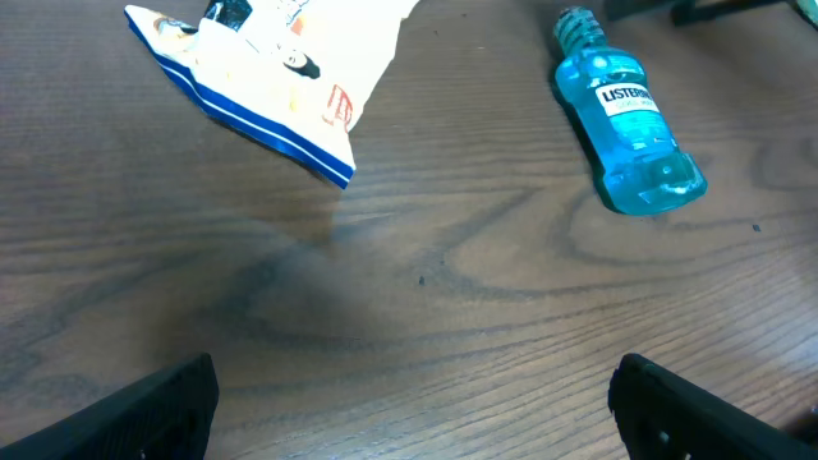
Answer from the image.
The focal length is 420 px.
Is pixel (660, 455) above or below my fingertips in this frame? Pixel (660, 455) appears below the fingertips in the frame.
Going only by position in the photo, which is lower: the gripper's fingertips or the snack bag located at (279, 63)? The gripper's fingertips are lower in the photo.
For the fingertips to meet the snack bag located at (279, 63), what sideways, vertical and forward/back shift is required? For the tool tip to get to the snack bag, move it 2.6 inches to the left, 2.2 inches up and 5.9 inches forward.
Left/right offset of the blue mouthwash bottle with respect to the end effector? To line the gripper up with the blue mouthwash bottle, it needs to move 6.2 inches to the right.
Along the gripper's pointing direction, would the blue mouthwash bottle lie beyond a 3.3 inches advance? yes
